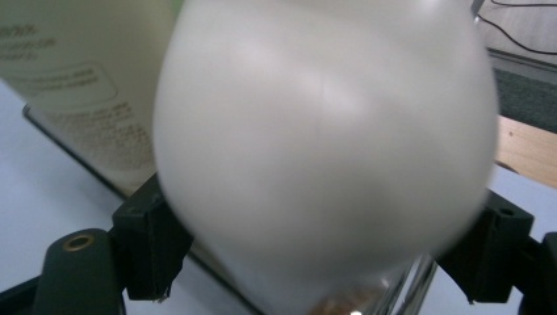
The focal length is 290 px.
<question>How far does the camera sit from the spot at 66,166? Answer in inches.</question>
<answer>about 10.3 inches</answer>
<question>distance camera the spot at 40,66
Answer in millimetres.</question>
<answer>about 88 millimetres</answer>
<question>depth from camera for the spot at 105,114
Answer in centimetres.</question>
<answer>about 10.8 centimetres</answer>
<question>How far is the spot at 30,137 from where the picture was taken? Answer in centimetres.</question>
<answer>about 28.5 centimetres</answer>
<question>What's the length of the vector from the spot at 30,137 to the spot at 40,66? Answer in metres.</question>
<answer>about 0.264 metres</answer>
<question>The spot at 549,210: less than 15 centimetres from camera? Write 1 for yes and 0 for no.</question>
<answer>0</answer>
